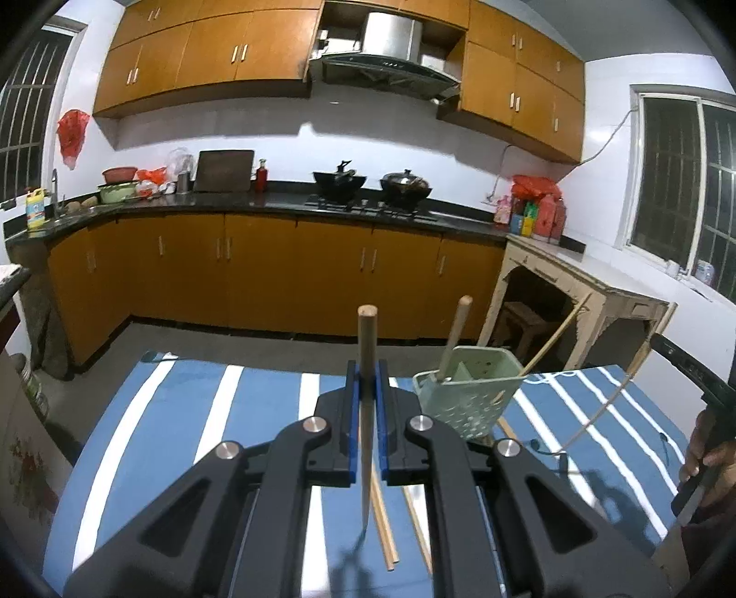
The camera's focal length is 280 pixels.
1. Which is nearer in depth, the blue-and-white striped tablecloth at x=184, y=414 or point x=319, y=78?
blue-and-white striped tablecloth at x=184, y=414
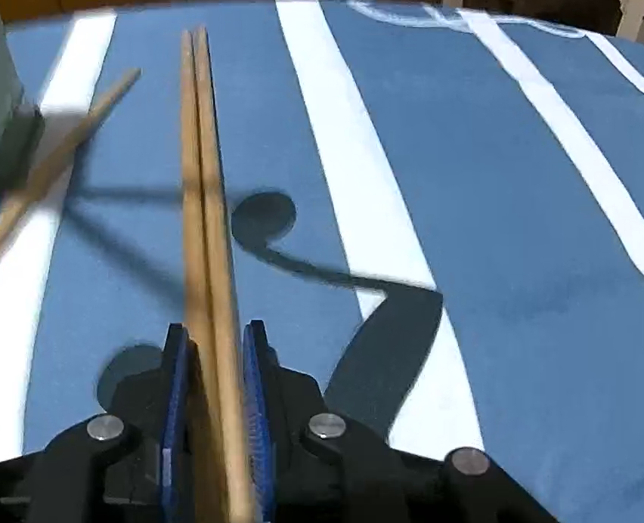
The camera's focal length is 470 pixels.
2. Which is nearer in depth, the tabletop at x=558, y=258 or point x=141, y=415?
point x=141, y=415
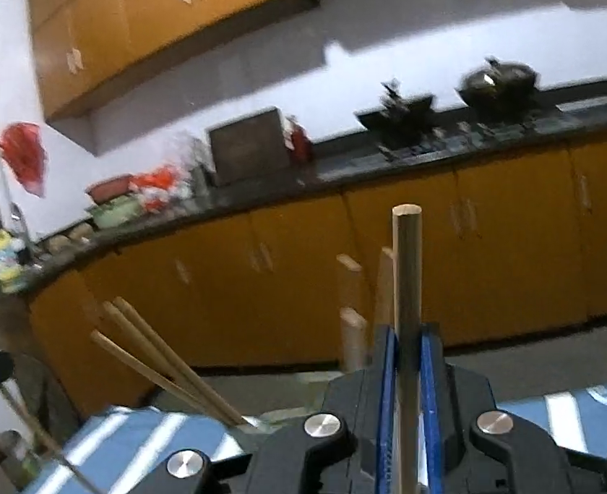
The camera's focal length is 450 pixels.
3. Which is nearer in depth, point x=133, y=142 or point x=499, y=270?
point x=499, y=270
